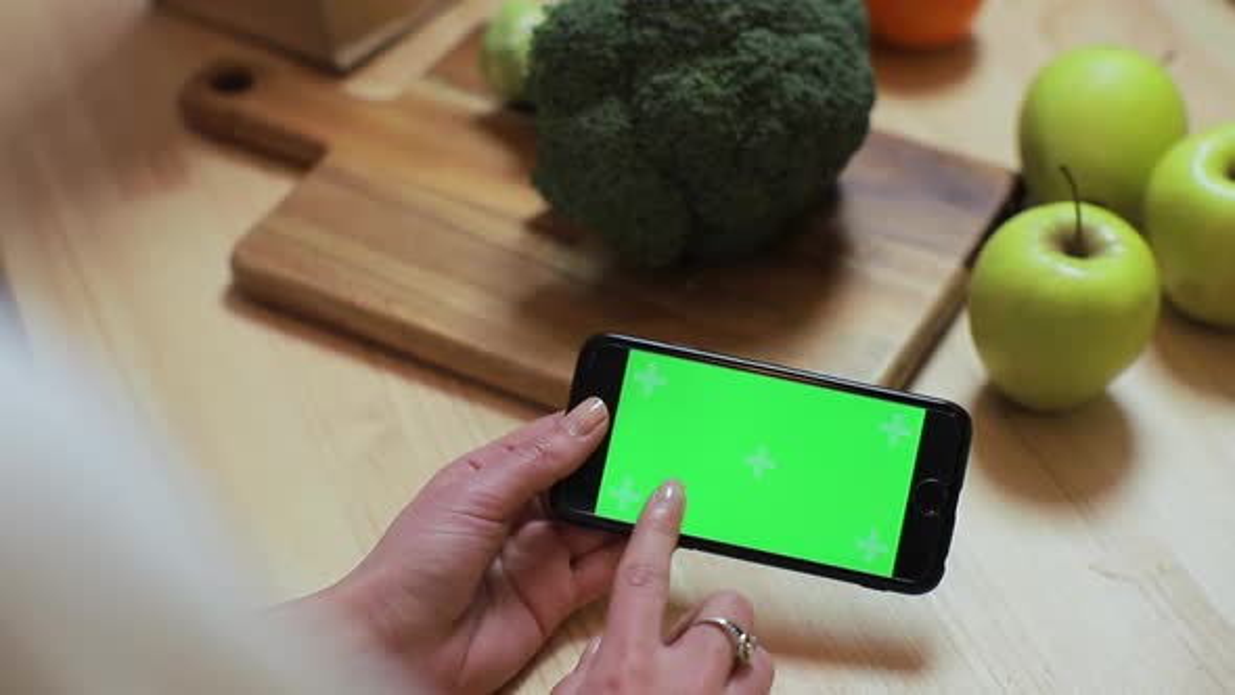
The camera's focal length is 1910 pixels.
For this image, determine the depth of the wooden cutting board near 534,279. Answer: around 814 millimetres
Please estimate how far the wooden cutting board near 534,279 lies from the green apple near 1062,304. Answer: around 225 millimetres
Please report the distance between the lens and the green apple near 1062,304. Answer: around 718 millimetres
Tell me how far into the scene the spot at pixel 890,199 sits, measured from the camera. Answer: around 838 millimetres
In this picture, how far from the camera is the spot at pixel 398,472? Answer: around 761 millimetres
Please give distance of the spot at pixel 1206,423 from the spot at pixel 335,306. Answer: around 362 millimetres
